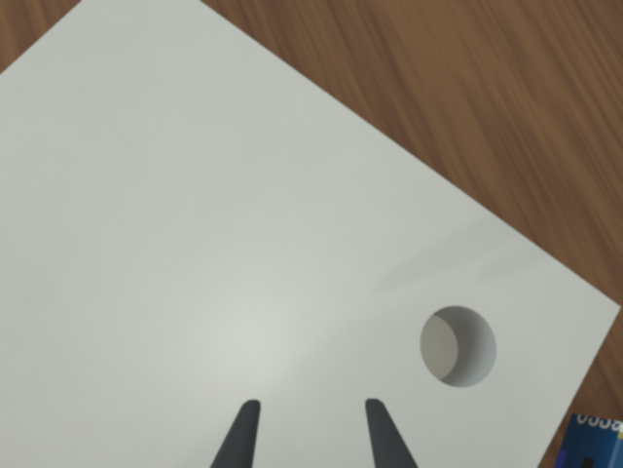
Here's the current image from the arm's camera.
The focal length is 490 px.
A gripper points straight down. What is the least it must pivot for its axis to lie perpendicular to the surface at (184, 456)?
about 0°
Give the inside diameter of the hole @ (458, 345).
about 25 millimetres
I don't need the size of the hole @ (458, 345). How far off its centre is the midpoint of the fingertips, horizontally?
about 51 millimetres
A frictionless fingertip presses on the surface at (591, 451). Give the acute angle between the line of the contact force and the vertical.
about 90°
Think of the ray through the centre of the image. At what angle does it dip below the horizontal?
about 75°
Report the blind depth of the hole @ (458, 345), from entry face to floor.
about 30 millimetres
